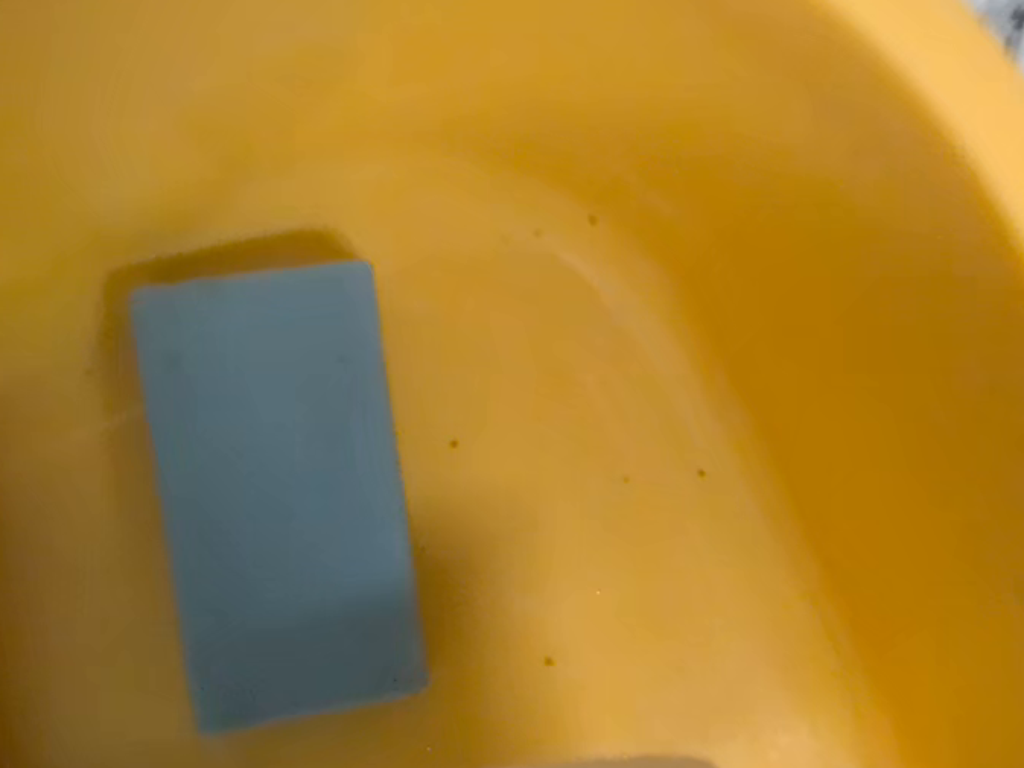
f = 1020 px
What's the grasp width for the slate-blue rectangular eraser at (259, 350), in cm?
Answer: Probably around 2.3 centimeters.
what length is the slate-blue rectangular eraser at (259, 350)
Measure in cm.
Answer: Probably 4.2 centimeters.
